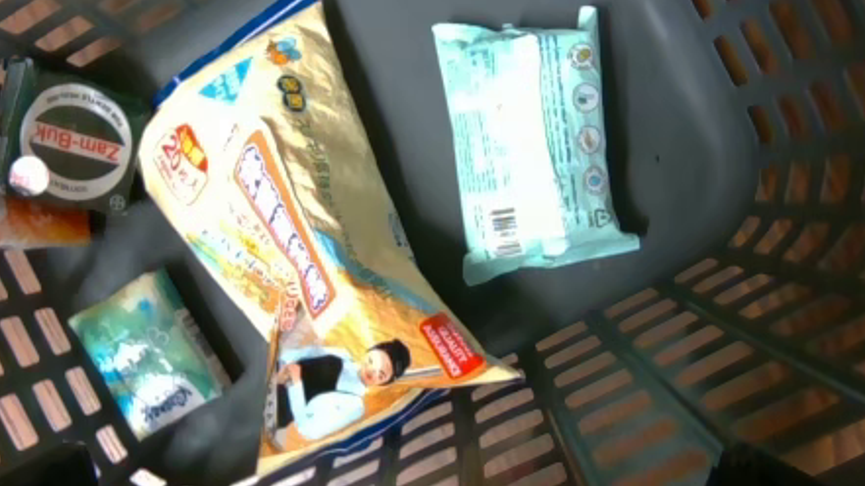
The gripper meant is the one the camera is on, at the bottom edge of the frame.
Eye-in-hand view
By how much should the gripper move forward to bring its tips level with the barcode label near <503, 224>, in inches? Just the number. 8.3
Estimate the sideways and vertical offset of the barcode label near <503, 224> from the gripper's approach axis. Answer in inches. 2.0 to the right; 1.9 down
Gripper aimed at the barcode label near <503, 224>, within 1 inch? no
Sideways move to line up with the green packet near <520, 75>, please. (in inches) 2.3 to the right
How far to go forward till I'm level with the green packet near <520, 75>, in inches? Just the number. 9.1
